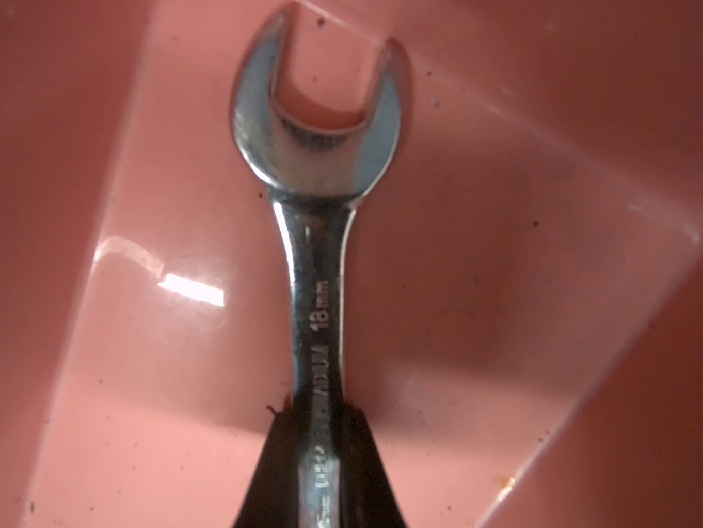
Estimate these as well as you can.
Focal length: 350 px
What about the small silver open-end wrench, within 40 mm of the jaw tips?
nope

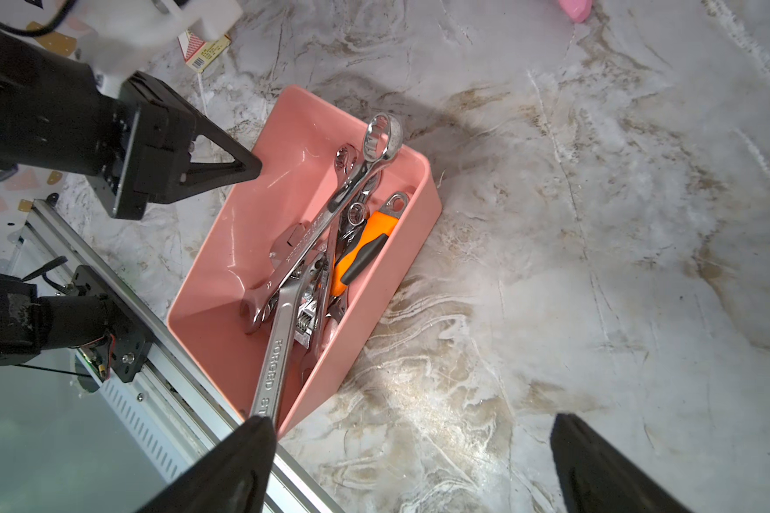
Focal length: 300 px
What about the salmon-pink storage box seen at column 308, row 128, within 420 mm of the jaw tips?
yep

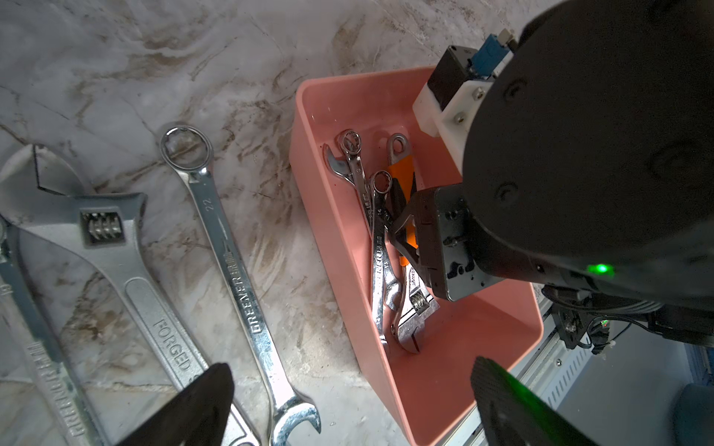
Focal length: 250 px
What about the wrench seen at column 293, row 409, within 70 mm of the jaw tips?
nope

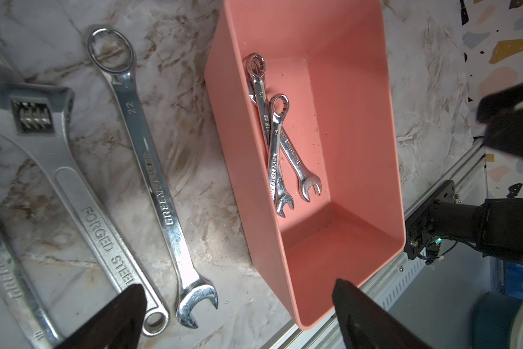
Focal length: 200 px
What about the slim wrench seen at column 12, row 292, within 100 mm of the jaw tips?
nope

